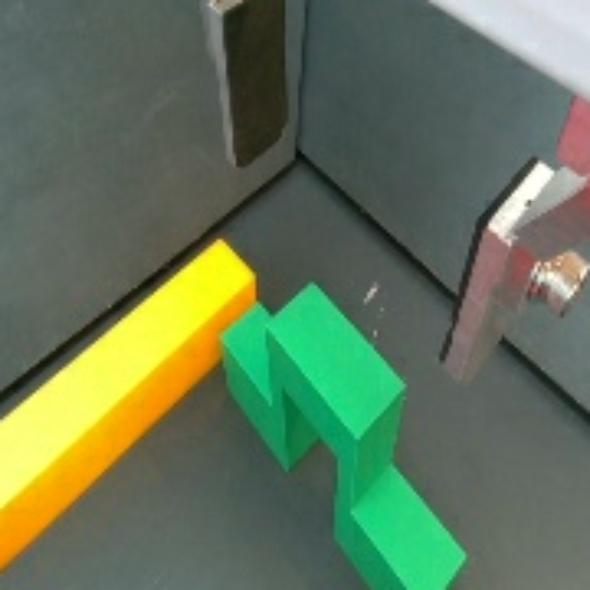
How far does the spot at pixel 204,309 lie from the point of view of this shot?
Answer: 32.3 centimetres.
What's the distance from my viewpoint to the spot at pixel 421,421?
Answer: 32.1 centimetres.
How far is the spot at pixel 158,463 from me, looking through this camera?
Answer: 31.1 centimetres.
